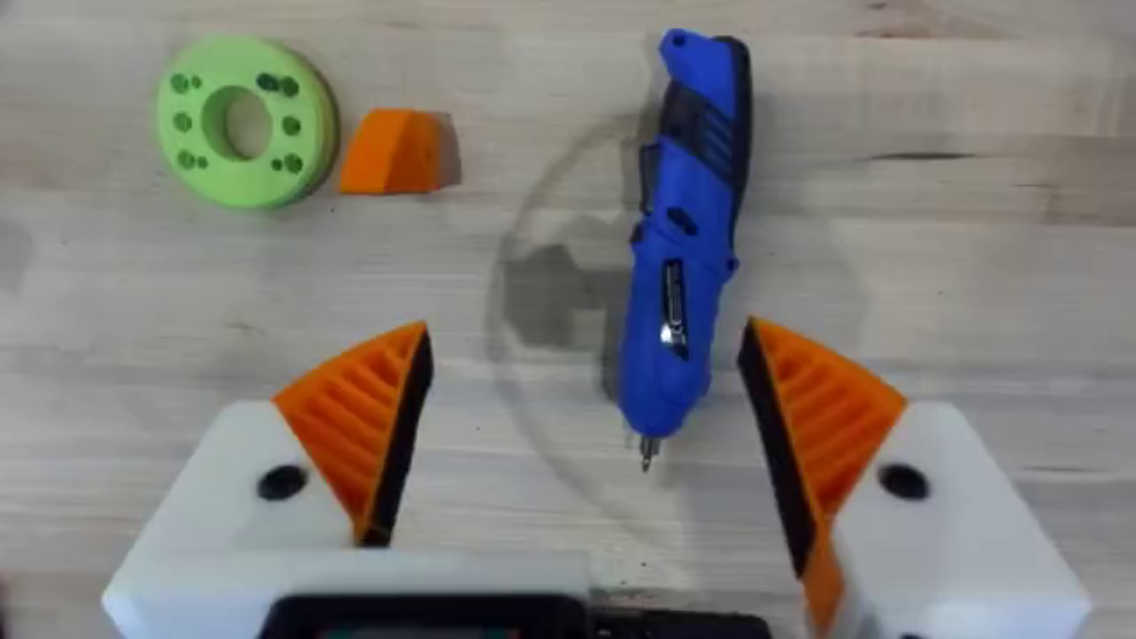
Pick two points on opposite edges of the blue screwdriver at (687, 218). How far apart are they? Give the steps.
True span ≈ 19.9 cm
Opposite edges: (663, 439), (708, 37)
Span in pixels = sqrt((708 - 663)^2 + (439 - 37)^2) = 405 px
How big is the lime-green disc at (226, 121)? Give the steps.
True span ≈ 9.1 cm
Opposite edges: (158, 121), (336, 121)
Span in pixels = 336 - 158 = 178 px
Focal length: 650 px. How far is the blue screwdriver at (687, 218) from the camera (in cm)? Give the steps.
Depth = focal length * true span / span in pixels = 650 * 19.9 / 405 = 31.9 cm
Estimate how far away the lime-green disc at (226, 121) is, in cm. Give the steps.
Depth = focal length * true span / span in pixels = 650 * 9.1 / 178 = 33.2 cm
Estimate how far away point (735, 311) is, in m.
0.36
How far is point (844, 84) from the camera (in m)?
0.34
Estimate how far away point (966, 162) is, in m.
0.34
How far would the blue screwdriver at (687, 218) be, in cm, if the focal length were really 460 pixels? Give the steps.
Depth = focal length * true span / span in pixels = 460 * 19.9 / 405 = 22.6 cm
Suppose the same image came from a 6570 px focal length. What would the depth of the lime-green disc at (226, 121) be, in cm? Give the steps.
Depth = focal length * true span / span in pixels = 6570 * 9.1 / 178 = 335.9 cm
